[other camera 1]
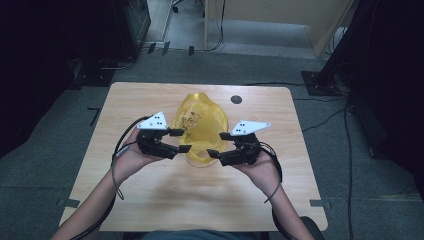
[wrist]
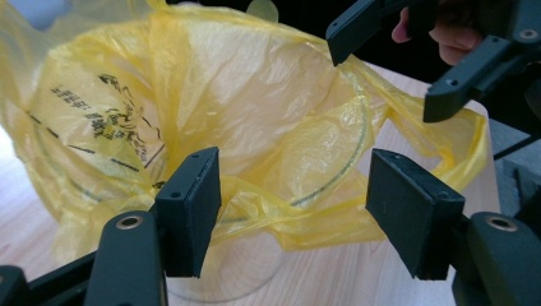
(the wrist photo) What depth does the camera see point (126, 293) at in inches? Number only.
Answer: 1.8
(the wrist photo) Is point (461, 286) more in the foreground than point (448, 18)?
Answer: yes
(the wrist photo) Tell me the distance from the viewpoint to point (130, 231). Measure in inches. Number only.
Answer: 2.4
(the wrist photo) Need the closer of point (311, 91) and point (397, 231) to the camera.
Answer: point (397, 231)
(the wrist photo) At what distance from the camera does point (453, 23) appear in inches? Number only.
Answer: 7.6
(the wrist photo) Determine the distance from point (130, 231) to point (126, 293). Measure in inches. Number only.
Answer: 0.7
